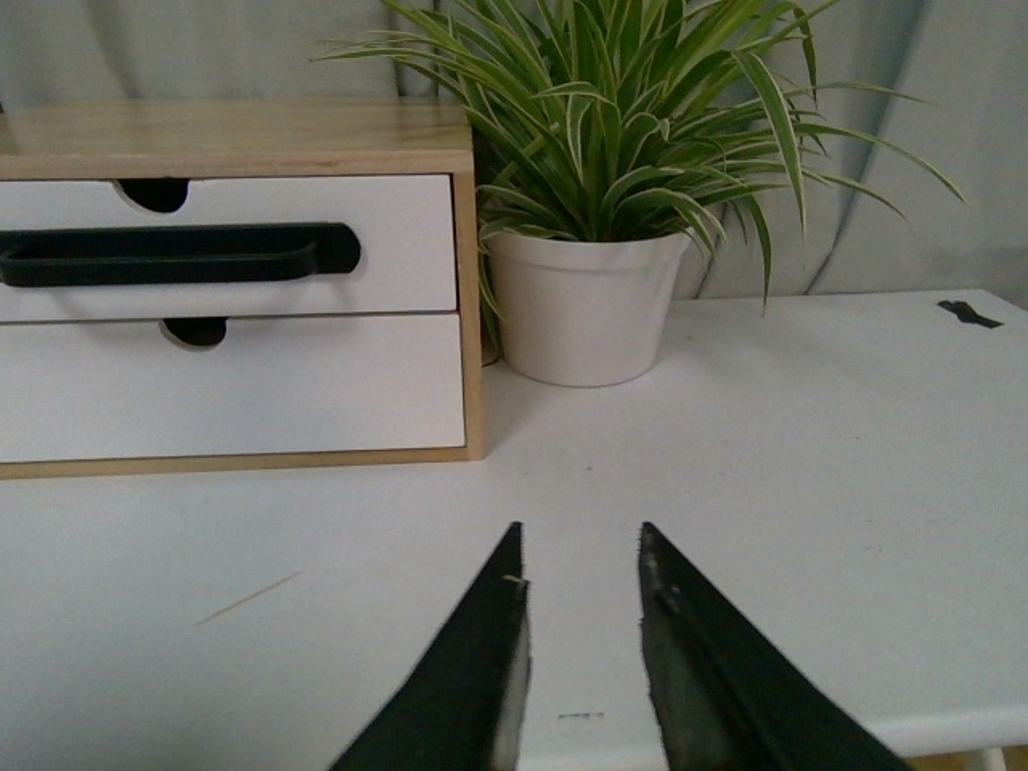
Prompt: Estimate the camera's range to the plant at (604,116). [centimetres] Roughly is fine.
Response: The range from the camera to the plant at (604,116) is 41 centimetres.

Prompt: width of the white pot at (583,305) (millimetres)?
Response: The width of the white pot at (583,305) is 138 millimetres.

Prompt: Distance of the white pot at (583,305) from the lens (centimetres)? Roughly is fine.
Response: The distance from the camera to the white pot at (583,305) is 49 centimetres.

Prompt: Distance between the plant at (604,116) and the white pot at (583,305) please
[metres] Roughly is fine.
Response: The white pot at (583,305) lies at a distance from the plant at (604,116) of about 0.14 metres.

